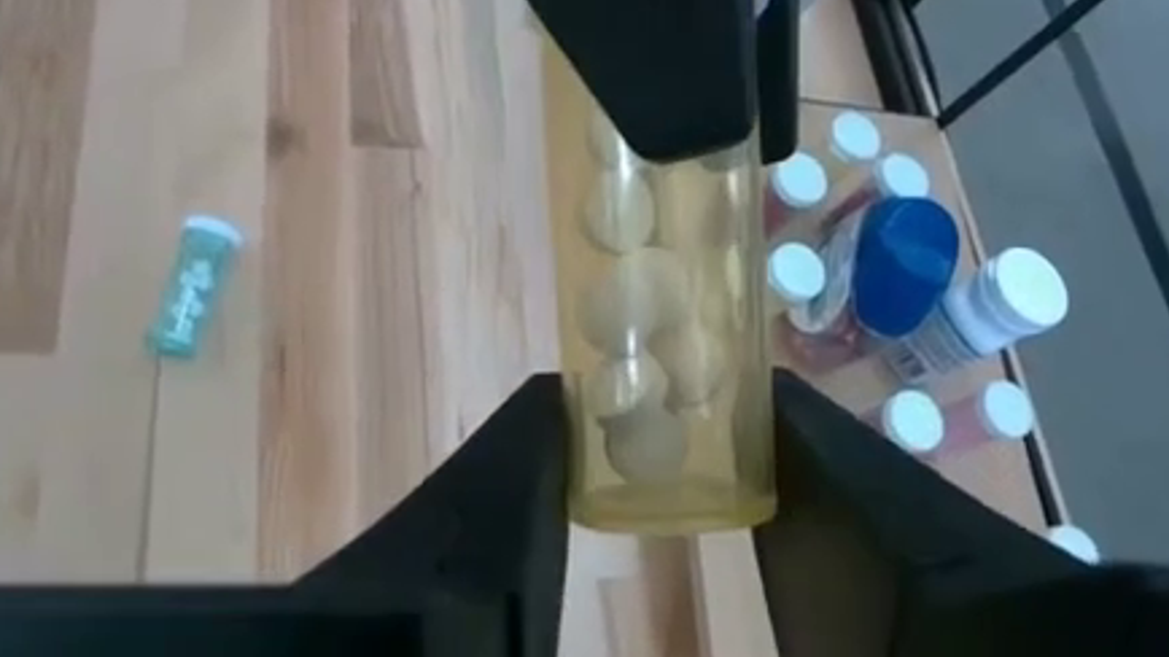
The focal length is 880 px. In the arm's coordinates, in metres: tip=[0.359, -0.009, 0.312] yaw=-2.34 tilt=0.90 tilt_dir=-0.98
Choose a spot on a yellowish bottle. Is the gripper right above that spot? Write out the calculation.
Yellowish bottle: pixel (655, 222)
Where the gripper would land: (648, 409)
Gap right in the picture ≈ -0.006 m
Gap up in the picture ≈ 0.014 m
Picture right, in the arm's axes = (cos(yaw), sin(yaw)) = (cos(-2.34), sin(-2.34)) = (-0.696, -0.718)
Picture up, in the arm's axes = (-sin(yaw), cos(yaw)) = (0.718, -0.696)
Move = gap right × picture right + gap up × picture up = -0.006 × (-0.696, -0.718) + 0.014 × (0.718, -0.696) = (0.014, -0.005) m
New position = tip + move = (0.359, -0.009) + (0.014, -0.005) = (0.373, -0.014) m
Distance to move = √(0.014² + (-0.005)²) = 0.015 m
Lined up (within 0.02 m)? 0.015 < 0.02, so yes
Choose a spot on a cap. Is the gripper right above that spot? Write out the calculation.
Cap: pixel (925, 429)
Where the gripper would land: (648, 409)
Gap right in the picture ≈ 0.206 m
Gap up in the picture ≈ 0.083 m, ignoring height (the point only appears below the landing spot because of the viewpoint)
Picture right, in the arm's axes = (cos(yaw), sin(yaw)) = (cos(-2.34), sin(-2.34)) = (-0.696, -0.718)
Picture up, in the arm's axes = (-sin(yaw), cos(yaw)) = (0.718, -0.696)
Move = gap right × picture right + gap up × picture up = 0.206 × (-0.696, -0.718) + 0.083 × (0.718, -0.696) = (-0.084, -0.206) m
New position = tip + move = (0.359, -0.009) + (-0.084, -0.206) = (0.275, -0.215) m
Distance to move = √((-0.084)² + (-0.206)²) = 0.222 m
Lined up (within 0.02 m)? 0.222 ≥ 0.02, so no
